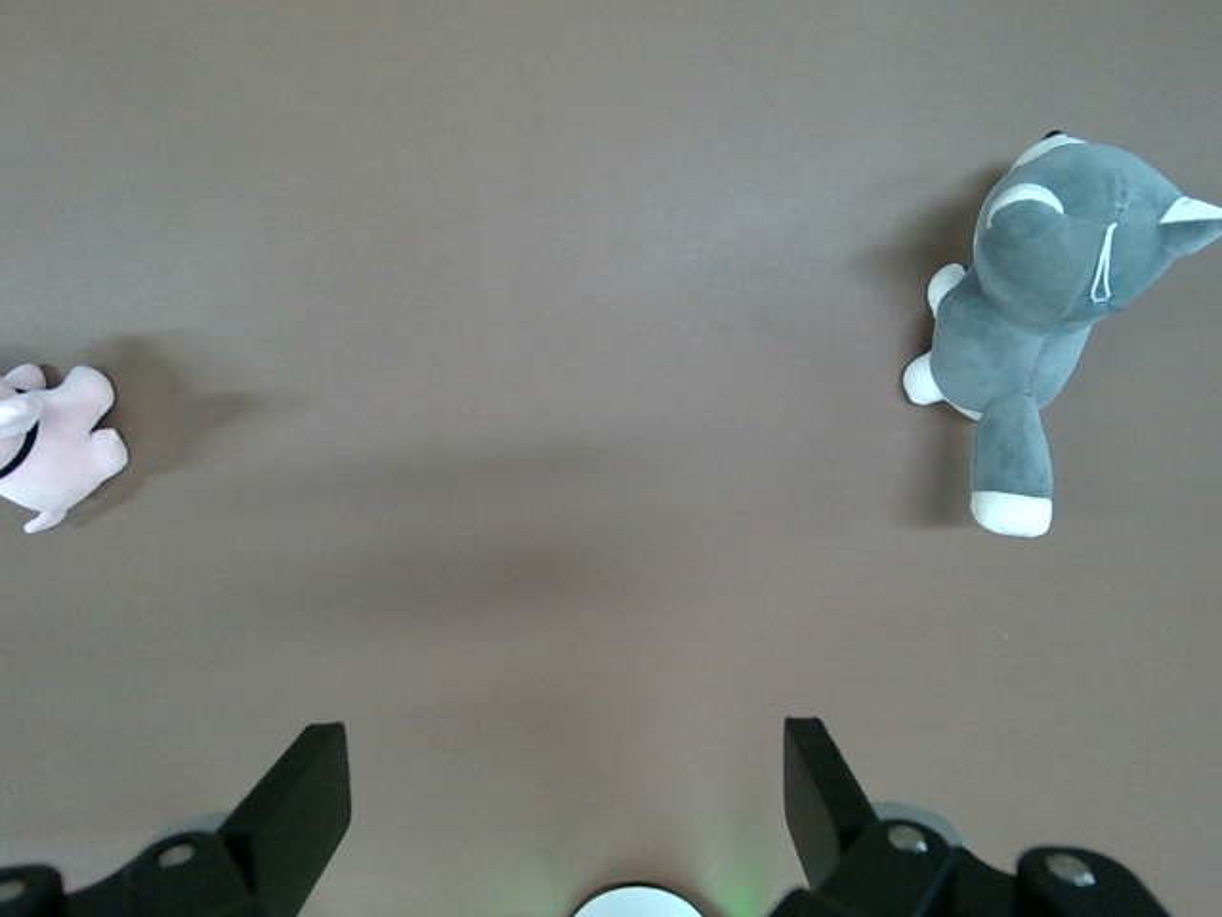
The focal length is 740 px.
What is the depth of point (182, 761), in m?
0.70
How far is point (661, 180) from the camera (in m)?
0.58
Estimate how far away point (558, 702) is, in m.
0.67
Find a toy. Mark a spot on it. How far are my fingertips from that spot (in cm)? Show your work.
Where the fingertips would meet: pixel (567, 730), depth: about 16.4 cm
Toy: pixel (58, 459), depth: about 58.0 cm
Forward = object depth - fingertip depth = 58.0 - 16.4 = 41.6 cm
Right of the fingertips: about -43.1 cm
Down from the fingertips: about -6.1 cm
Straight-line distance = sqrt(forward^2 + right^2 + down^2) = sqrt(41.6^2 + (-43.1)^2 + (-6.1)^2) = 60.2 cm
